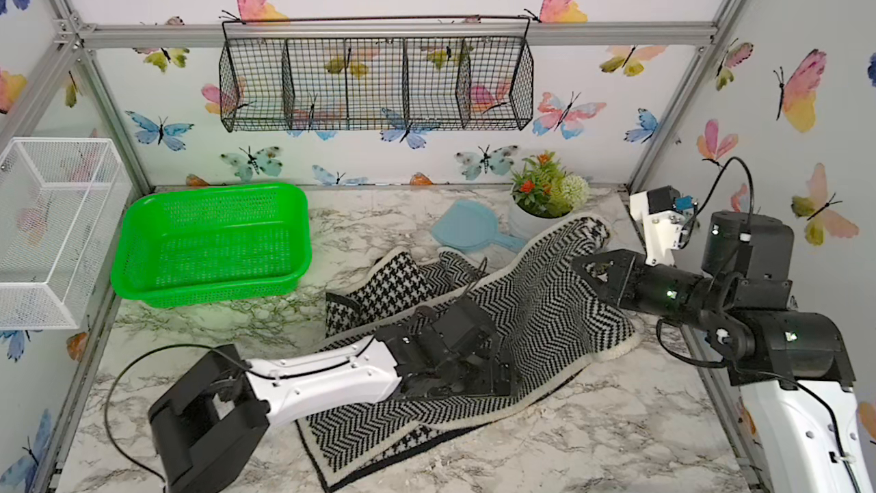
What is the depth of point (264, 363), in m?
0.498
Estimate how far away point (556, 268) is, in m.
0.823
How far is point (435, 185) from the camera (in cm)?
127.4
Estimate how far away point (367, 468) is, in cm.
83.1
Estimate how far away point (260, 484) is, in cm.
81.9
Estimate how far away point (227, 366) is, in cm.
47.9
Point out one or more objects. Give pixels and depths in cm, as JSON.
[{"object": "white wire mesh basket", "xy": [48, 214], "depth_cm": 92.2}, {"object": "green plastic basket", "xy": [181, 246], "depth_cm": 112.3}]
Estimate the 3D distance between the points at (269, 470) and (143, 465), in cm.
37.9
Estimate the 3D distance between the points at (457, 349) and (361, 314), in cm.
37.4
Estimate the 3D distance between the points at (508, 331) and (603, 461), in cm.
25.2
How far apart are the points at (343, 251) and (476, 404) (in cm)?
42.1
